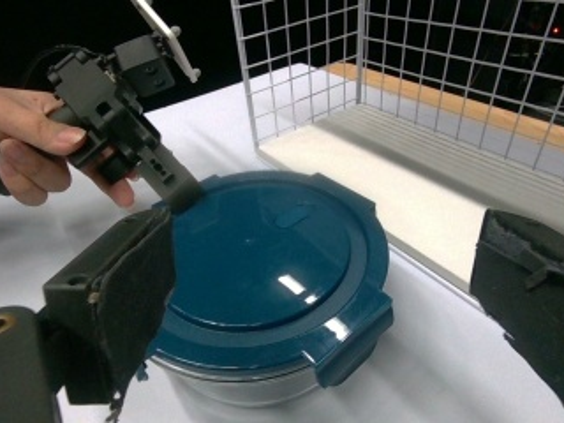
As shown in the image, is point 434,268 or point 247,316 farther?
point 434,268

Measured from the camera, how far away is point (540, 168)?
0.339 m

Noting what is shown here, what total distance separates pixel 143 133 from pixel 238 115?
28.0 cm

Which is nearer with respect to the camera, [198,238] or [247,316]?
[247,316]

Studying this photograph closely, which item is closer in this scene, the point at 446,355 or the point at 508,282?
the point at 508,282

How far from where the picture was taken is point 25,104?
0.252 metres

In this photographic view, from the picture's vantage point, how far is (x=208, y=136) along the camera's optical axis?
46.3 centimetres

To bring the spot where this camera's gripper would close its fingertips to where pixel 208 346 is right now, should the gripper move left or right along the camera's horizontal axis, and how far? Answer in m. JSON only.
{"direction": "left", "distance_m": 0.041}

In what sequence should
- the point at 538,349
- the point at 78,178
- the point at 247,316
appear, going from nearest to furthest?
the point at 538,349 → the point at 247,316 → the point at 78,178

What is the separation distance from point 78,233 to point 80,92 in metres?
0.151

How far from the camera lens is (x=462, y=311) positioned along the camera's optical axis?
9.64 inches

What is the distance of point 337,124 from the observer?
0.430 m

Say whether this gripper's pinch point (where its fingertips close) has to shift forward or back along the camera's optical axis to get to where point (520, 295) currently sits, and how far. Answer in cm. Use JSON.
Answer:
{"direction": "back", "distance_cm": 3.4}

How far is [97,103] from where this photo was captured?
0.229 metres

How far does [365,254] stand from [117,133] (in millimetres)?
160

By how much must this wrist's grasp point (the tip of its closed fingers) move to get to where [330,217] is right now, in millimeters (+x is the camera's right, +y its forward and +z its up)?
(18, 108, 3)

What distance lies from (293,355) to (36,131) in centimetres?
21.0

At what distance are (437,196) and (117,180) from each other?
0.823 ft

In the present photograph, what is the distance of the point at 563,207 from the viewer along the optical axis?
291mm

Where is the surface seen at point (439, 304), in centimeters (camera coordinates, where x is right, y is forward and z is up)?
(10.4, 25.0, -6.1)

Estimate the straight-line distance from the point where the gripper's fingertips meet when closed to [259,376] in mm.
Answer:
78

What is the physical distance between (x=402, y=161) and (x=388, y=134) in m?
0.053

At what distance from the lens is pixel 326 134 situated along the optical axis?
0.413 metres

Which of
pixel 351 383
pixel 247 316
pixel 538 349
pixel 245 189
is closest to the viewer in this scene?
pixel 538 349

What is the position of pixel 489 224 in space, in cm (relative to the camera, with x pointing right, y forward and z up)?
(4.8, 8.8, -0.3)

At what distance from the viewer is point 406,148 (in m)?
0.379

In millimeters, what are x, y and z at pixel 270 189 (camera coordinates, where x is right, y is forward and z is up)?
(-7, 246, 14)
